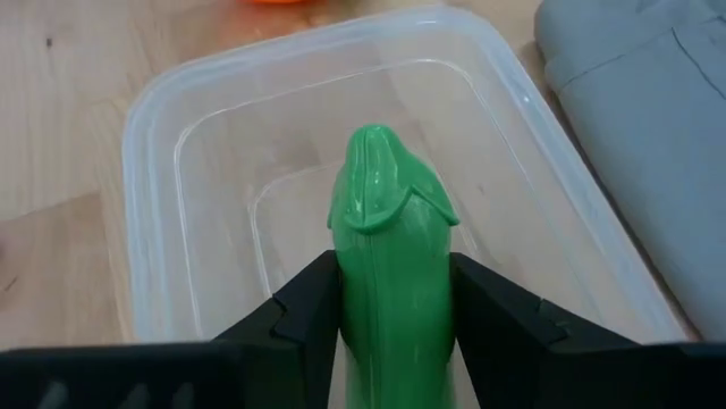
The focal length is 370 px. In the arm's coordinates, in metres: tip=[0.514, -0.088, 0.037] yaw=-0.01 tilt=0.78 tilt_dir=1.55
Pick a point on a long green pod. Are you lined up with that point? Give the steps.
Long green pod: at (390, 227)
Going straight down, the gripper lands at: (399, 271)
Gap right in the image ≈ -0.004 m
Gap up in the image ≈ 0.003 m
Image right, in the arm's axes = (cos(yaw), sin(yaw)) = (cos(-0.01), sin(-0.01)) = (1.000, -0.010)
Image up, in the arm's axes = (-sin(yaw), cos(yaw)) = (0.010, 1.000)
Move = gap right × image right + gap up × image up = -0.004 × (1.000, -0.010) + 0.003 × (0.010, 1.000) = (-0.004, 0.003) m
Target = tip + move = (0.514, -0.088) + (-0.004, 0.003) = (0.510, -0.085) m
Distance to move = √((-0.004)² + 0.003²) = 0.005 m
Lined up (within 0.02 m)? 0.005 < 0.02, so yes
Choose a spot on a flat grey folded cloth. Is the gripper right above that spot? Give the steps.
Flat grey folded cloth: at (635, 135)
Going straight down, the gripper lands at: (399, 271)
Gap right in the image ≈ 0.097 m
Gap up in the image ≈ 0.056 m
Image right, in the arm's axes = (cos(yaw), sin(yaw)) = (cos(-0.01), sin(-0.01)) = (1.000, -0.010)
Image up, in the arm's axes = (-sin(yaw), cos(yaw)) = (0.010, 1.000)
Move = gap right × image right + gap up × image up = 0.097 × (1.000, -0.010) + 0.056 × (0.010, 1.000) = (0.098, 0.055) m
Target = tip + move = (0.514, -0.088) + (0.098, 0.055) = (0.612, -0.033) m
Distance to move = √(0.098² + 0.055²) = 0.112 m
Lined up (within 0.02 m)? 0.112 ≥ 0.02, so no
